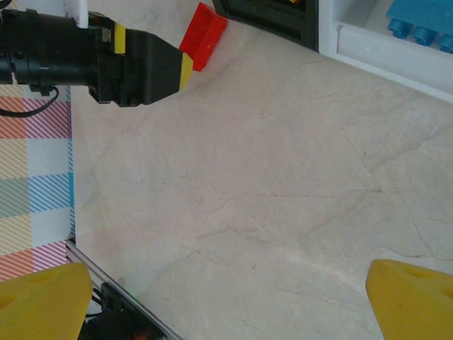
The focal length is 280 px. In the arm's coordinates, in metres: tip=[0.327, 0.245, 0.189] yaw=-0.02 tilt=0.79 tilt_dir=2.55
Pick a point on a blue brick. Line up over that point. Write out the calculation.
Blue brick: at (421, 21)
Where the gripper would land: (366, 202)
Offset right in the image ≈ 0.038 m
Offset up in the image ≈ 0.118 m
Image right, in the arm's axes = (cos(yaw), sin(yaw)) = (cos(-0.02), sin(-0.02)) = (1.000, -0.020)
Image up, in the arm's axes = (-sin(yaw), cos(yaw)) = (0.020, 1.000)
Move = offset right × image right + offset up × image up = 0.038 × (1.000, -0.020) + 0.118 × (0.020, 1.000) = (0.040, 0.117) m
New position = tip + move = (0.327, 0.245) + (0.040, 0.117) = (0.367, 0.362) m
Length of the move = √(0.040² + 0.117²) = 0.124 m
Already lined up (within 0.02 m)? 0.124 ≥ 0.02, so no
